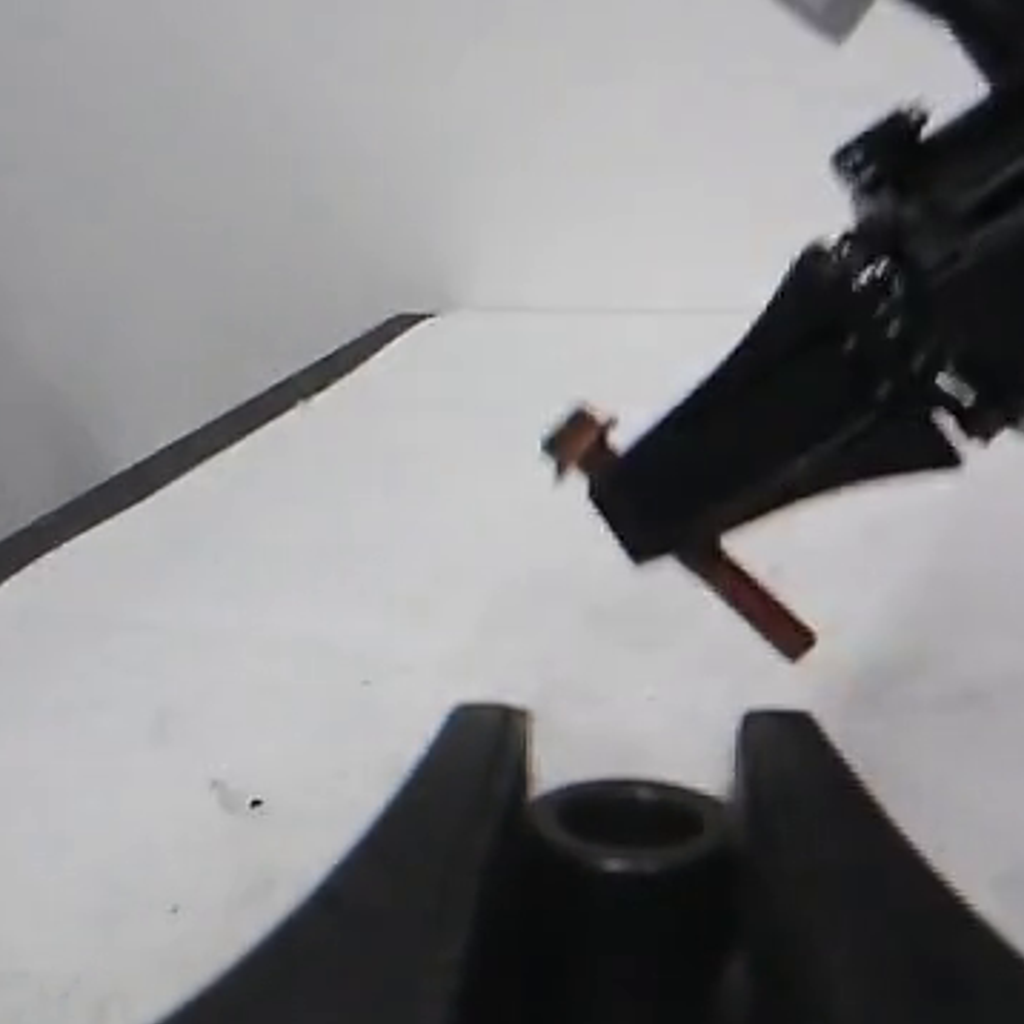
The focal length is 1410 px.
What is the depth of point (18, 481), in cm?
125.0
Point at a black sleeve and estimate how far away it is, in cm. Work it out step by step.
Position in the image: (619, 953)
Edge pixels: (526, 978), (734, 990)
Span in pixels = √((734 - 526)² + (990 - 978)²) = 208 px
Actual span ≈ 1.6 cm
Depth = focal length × actual span / span in pixels = 1410 × 1.6 / 208 = 10.8 cm
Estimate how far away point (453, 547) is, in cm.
60.8
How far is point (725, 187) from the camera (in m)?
0.818
